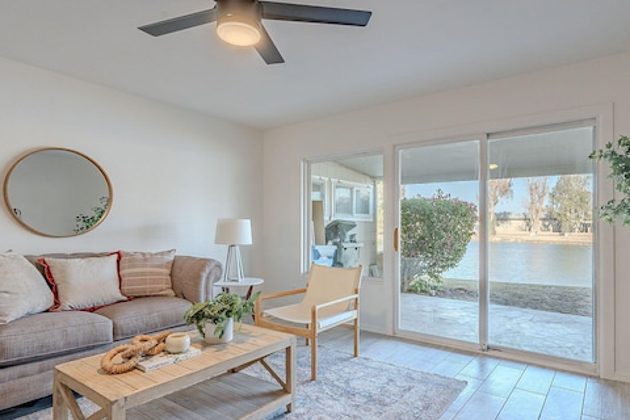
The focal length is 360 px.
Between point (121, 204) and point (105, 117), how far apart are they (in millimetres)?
817

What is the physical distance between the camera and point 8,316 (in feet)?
7.64

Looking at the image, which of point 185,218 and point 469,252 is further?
point 185,218

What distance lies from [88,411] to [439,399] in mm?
2204

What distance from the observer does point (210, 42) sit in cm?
269

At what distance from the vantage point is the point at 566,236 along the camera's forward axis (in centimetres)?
286

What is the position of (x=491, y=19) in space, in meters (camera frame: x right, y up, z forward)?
(1.11, 1.19, 2.26)

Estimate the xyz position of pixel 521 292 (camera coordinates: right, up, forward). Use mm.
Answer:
(1827, -724, 3064)

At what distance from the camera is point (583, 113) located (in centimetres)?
273

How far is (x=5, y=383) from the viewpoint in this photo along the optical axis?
214cm

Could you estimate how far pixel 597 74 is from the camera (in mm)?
2687

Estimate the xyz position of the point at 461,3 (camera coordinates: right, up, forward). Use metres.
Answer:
(0.86, 1.20, 2.12)

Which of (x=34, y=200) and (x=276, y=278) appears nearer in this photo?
(x=34, y=200)

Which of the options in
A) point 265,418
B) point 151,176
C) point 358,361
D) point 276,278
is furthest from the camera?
point 276,278

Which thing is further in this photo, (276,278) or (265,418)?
(276,278)

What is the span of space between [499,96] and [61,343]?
376 cm

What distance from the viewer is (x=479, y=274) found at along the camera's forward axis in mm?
3246

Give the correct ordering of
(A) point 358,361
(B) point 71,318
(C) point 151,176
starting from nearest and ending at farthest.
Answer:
(B) point 71,318 < (A) point 358,361 < (C) point 151,176

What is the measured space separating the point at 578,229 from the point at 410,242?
1466 mm

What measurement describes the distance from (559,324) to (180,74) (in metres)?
3.85

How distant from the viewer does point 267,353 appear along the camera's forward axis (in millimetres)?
2058

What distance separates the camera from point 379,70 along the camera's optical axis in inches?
120

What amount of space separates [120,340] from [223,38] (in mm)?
2158
